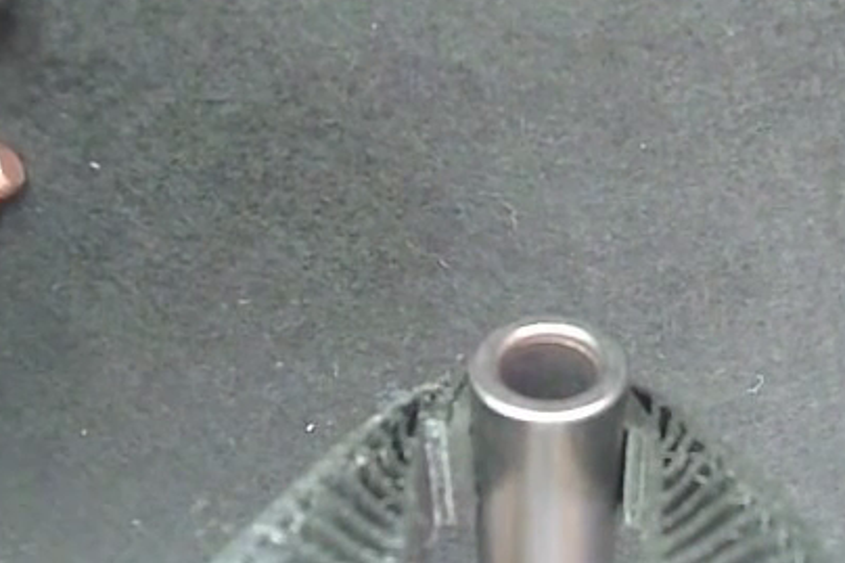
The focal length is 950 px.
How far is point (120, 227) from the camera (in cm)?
17.4
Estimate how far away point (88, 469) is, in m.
0.18
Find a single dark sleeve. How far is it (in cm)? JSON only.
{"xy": [546, 501], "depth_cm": 11.8}
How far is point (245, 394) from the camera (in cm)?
18.0
